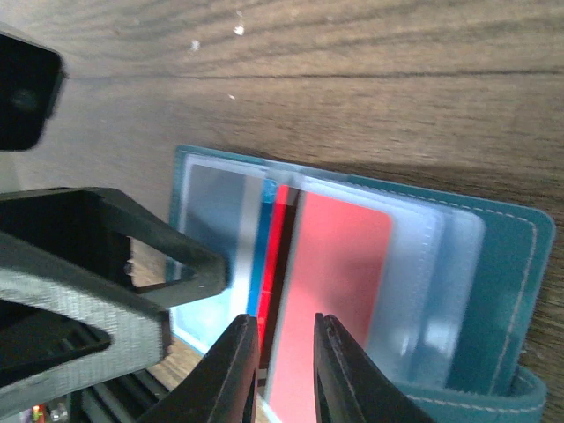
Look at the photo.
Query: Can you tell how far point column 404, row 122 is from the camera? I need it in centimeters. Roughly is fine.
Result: 11
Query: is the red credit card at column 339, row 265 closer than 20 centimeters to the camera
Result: yes
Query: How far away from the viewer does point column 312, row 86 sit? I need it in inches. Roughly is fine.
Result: 5
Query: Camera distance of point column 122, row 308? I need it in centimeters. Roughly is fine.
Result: 10
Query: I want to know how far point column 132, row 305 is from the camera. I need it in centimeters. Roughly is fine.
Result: 10
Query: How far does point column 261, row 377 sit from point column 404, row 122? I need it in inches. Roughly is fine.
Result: 4
